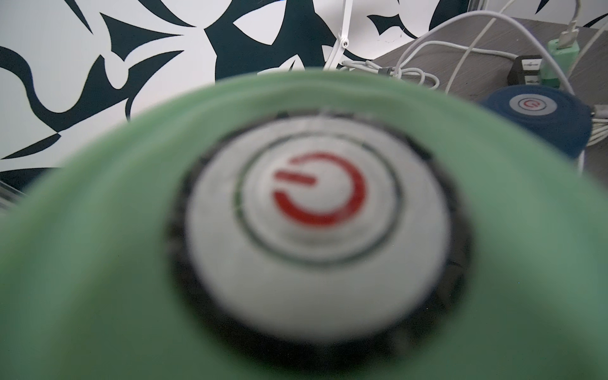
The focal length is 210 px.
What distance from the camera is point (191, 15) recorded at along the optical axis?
39.6 cm

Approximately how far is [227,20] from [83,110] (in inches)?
12.53

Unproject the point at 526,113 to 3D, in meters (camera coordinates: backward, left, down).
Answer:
(-0.175, -0.179, -0.054)

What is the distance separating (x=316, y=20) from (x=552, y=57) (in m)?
0.42

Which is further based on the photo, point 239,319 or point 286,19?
point 286,19

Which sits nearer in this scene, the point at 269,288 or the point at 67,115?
the point at 269,288

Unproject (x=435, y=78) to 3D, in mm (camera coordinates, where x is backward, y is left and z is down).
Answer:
(-425, -252, -195)

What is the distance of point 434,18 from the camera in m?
0.61

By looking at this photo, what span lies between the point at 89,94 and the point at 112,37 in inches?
4.25

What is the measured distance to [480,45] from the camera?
1.552 feet

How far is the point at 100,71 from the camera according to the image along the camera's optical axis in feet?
1.26

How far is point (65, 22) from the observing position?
335 mm

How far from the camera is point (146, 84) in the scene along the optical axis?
1.379ft

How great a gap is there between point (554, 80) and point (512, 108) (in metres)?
0.22

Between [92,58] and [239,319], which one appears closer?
[239,319]

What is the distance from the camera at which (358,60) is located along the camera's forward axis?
0.58 meters

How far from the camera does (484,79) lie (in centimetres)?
39.4

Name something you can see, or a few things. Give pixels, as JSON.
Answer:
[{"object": "mint green grinder", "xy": [98, 263]}]
